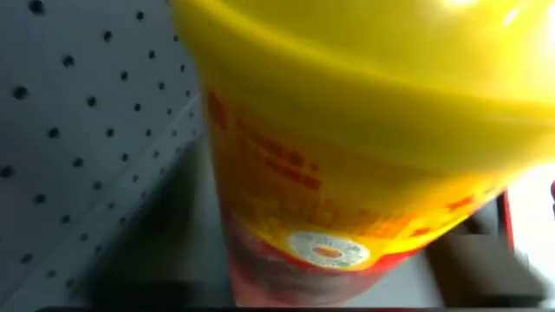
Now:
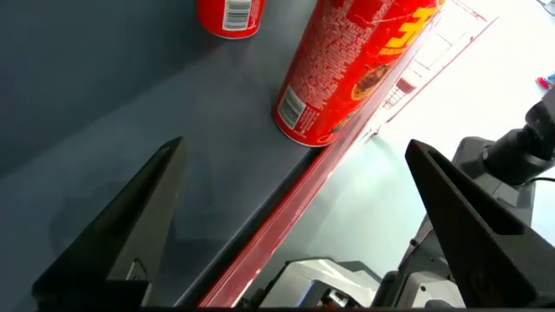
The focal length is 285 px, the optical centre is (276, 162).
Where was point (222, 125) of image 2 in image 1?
out of view
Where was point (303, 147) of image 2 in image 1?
out of view
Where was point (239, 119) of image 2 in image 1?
out of view
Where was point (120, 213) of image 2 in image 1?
on the gripper
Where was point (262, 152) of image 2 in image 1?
out of view
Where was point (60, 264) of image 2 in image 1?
on the gripper
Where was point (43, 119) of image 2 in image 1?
out of view
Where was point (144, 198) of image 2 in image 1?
on the gripper
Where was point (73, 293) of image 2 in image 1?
on the gripper
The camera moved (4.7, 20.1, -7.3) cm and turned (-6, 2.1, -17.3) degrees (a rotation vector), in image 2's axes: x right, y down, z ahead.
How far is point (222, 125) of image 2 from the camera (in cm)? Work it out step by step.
Match in image 1: out of view, so can't triangulate
Depth by eye ~ 23.8 cm
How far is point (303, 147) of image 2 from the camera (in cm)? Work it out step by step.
Match in image 1: out of view, so can't triangulate
Depth by eye ~ 24.7 cm
